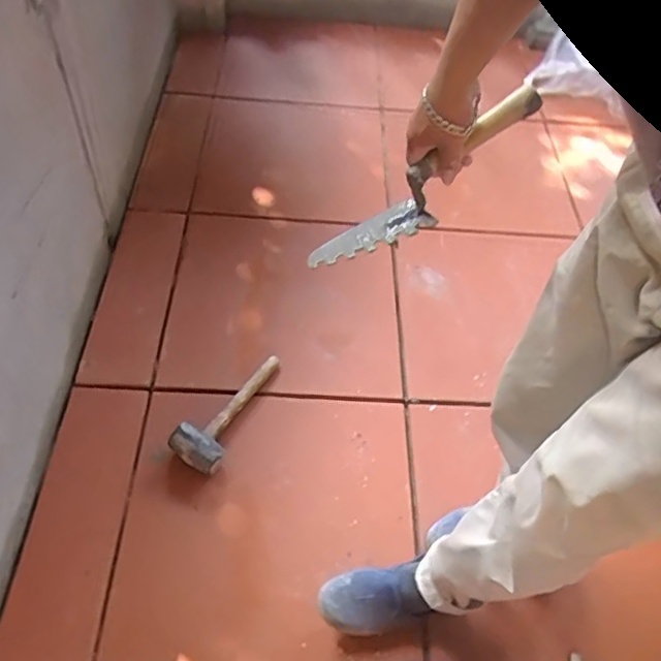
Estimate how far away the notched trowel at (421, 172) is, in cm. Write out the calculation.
Edge pixels: (329, 264), (531, 85)
Real size ≈ 32.7 cm
Apparent size = √((531 - 329)² + (264 - 85)²) = 270 px
Focal length ≈ 600 px
Depth = focal length · real size / apparent size = 600 · 32.7 / 270 = 72.7 cm
